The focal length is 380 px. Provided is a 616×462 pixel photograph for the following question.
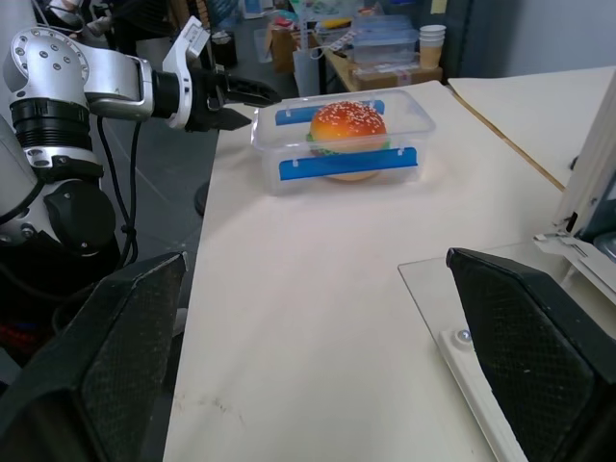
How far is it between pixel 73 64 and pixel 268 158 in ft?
0.636

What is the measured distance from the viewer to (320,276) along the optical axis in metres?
0.338

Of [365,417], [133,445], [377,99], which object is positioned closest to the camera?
[133,445]

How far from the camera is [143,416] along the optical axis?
72 millimetres

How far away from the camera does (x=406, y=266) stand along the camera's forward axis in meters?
0.339

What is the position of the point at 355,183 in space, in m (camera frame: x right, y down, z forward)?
(0.064, -0.054, 0.453)

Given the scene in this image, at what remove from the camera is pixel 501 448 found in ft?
0.699

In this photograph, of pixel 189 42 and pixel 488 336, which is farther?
pixel 189 42

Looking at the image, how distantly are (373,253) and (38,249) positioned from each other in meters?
0.287

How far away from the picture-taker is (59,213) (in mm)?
304

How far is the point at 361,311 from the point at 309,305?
0.140 feet

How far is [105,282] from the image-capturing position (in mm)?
74

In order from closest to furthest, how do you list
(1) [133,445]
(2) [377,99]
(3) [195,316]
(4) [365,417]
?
1. (1) [133,445]
2. (4) [365,417]
3. (3) [195,316]
4. (2) [377,99]

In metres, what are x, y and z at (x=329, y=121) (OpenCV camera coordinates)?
(0.030, -0.118, 0.419)

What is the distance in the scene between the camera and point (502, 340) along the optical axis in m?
0.077

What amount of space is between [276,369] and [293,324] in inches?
1.56

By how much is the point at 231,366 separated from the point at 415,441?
0.133 m

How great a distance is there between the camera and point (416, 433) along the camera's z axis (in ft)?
0.743

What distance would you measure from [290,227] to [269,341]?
0.460 ft

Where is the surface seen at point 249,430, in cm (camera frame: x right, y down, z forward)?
(-3.3, 12.8, 24.0)

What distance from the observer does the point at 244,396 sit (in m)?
0.258

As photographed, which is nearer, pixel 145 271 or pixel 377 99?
pixel 145 271

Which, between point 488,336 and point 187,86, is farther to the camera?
point 187,86
